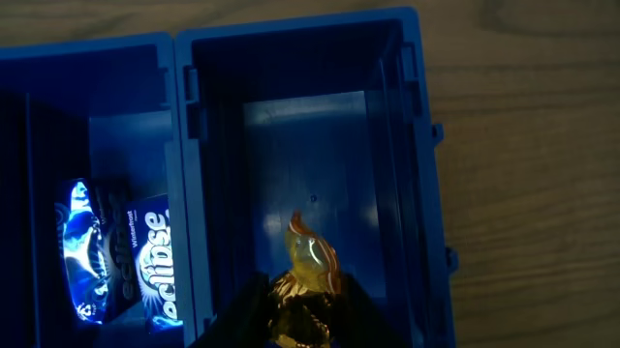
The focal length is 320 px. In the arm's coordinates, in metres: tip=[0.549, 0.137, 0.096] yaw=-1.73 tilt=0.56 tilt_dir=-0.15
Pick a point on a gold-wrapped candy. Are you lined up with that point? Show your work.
Gold-wrapped candy: pixel (310, 260)
Where the gripper would land: (309, 274)
Error right in the picture ≈ 0.000 m
Error up in the picture ≈ 0.008 m
Picture right, in the arm's axes = (cos(yaw), sin(yaw)) = (cos(-1.73), sin(-1.73)) = (-0.159, -0.987)
Picture up, in the arm's axes = (-sin(yaw), cos(yaw)) = (0.987, -0.159)
Move = error right × picture right + error up × picture up = 0.000 × (-0.159, -0.987) + 0.008 × (0.987, -0.159) = (0.008, -0.001) m
Target = tip + move = (0.549, 0.137) + (0.008, -0.001) = (0.557, 0.136) m
Length of the move = √(0.008² + (-0.001)²) = 0.008 m
Lined up (within 0.02 m)? 0.008 < 0.02, so yes
